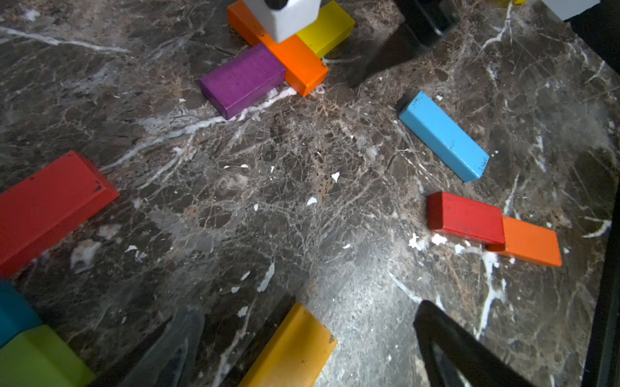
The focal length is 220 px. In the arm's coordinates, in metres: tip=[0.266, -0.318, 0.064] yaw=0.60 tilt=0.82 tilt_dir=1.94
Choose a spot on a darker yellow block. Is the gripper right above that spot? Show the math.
Darker yellow block: pixel (291, 349)
Going straight down, the gripper lands at: (286, 296)
Error right in the image ≈ 0.001 m
Error up in the image ≈ -0.024 m
Image right, in the arm's axes = (cos(yaw), sin(yaw)) = (cos(0.60), sin(0.60)) = (0.825, 0.565)
Image up, in the arm's axes = (-sin(yaw), cos(yaw)) = (-0.565, 0.825)
Move = error right × image right + error up × image up = 0.001 × (0.825, 0.565) + (-0.024) × (-0.565, 0.825) = (0.014, -0.019) m
Goal = tip + move = (0.266, -0.318) + (0.014, -0.019) = (0.280, -0.337) m
Distance to move = √(0.014² + (-0.019)²) = 0.024 m
Lined up (within 0.02 m)? 0.024 ≥ 0.02, so no
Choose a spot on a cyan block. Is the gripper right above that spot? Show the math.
Cyan block: pixel (443, 137)
Going straight down, the gripper lands at: (286, 296)
Error right in the image ≈ 0.133 m
Error up in the image ≈ 0.117 m
Image right, in the arm's axes = (cos(yaw), sin(yaw)) = (cos(0.60), sin(0.60)) = (0.825, 0.565)
Image up, in the arm's axes = (-sin(yaw), cos(yaw)) = (-0.565, 0.825)
Move = error right × image right + error up × image up = 0.133 × (0.825, 0.565) + 0.117 × (-0.565, 0.825) = (0.044, 0.172) m
Goal = tip + move = (0.266, -0.318) + (0.044, 0.172) = (0.310, -0.146) m
Distance to move = √(0.044² + 0.172²) = 0.178 m
Lined up (within 0.02 m)? 0.178 ≥ 0.02, so no
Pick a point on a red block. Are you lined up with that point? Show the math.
Red block: pixel (464, 218)
Going straight down, the gripper lands at: (286, 296)
Error right in the image ≈ 0.140 m
Error up in the image ≈ 0.051 m
Image right, in the arm's axes = (cos(yaw), sin(yaw)) = (cos(0.60), sin(0.60)) = (0.825, 0.565)
Image up, in the arm's axes = (-sin(yaw), cos(yaw)) = (-0.565, 0.825)
Move = error right × image right + error up × image up = 0.140 × (0.825, 0.565) + 0.051 × (-0.565, 0.825) = (0.087, 0.121) m
Goal = tip + move = (0.266, -0.318) + (0.087, 0.121) = (0.353, -0.197) m
Distance to move = √(0.087² + 0.121²) = 0.149 m
Lined up (within 0.02 m)? 0.149 ≥ 0.02, so no
